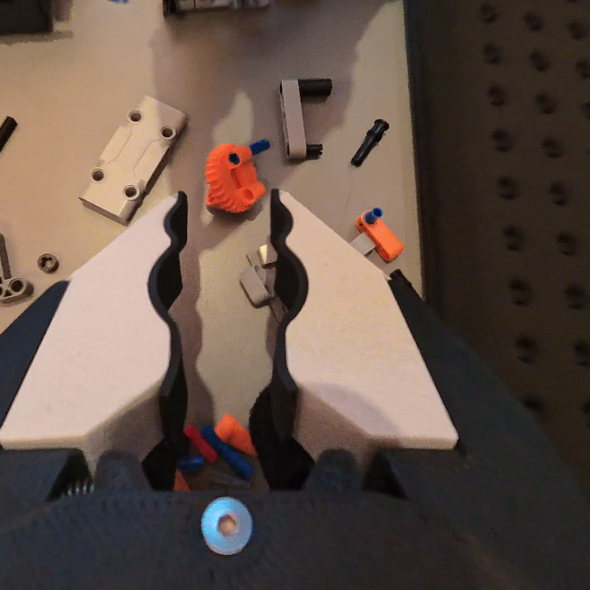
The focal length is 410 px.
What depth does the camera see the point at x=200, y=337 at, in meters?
The camera is 0.171 meters from the point at x=200, y=337.

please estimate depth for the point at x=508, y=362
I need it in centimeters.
The point at x=508, y=362 sits about 17.5 centimeters away.

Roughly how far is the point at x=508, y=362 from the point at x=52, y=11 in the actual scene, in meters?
Around 0.255 meters.

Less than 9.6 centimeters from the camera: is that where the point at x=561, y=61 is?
no

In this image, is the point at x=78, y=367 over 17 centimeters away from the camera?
no

